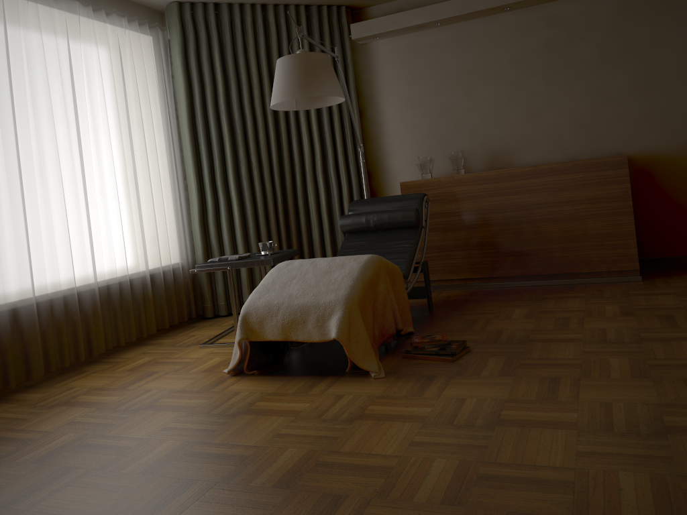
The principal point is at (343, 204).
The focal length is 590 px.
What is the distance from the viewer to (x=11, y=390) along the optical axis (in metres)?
3.23

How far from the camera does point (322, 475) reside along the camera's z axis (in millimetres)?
1827

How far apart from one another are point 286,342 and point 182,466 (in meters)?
1.28

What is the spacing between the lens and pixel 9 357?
3.12 m

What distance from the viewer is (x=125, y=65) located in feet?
13.7

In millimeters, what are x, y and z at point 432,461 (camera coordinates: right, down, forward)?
(275, 795, 1834)

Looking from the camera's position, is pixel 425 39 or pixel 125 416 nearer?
pixel 125 416

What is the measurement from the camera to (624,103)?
4522 mm

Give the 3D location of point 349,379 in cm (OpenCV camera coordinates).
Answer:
(3, 81, 274)

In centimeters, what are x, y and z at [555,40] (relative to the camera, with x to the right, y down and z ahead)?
(168, -129, 468)

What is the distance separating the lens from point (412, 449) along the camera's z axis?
76.0 inches

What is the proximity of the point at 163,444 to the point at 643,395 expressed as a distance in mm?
1774

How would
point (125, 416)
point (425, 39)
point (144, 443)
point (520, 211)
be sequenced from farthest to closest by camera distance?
point (425, 39) → point (520, 211) → point (125, 416) → point (144, 443)

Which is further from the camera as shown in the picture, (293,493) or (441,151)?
(441,151)

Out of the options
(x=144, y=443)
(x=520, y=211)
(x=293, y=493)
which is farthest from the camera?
(x=520, y=211)

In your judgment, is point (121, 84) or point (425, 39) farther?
point (425, 39)

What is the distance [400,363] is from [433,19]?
9.92 feet

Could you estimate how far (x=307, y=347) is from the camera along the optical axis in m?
3.42

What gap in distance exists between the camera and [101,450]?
87.7 inches

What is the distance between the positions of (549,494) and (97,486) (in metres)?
1.40

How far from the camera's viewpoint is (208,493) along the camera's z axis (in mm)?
1791

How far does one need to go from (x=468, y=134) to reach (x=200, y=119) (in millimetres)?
2203

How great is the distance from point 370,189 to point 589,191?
188 centimetres
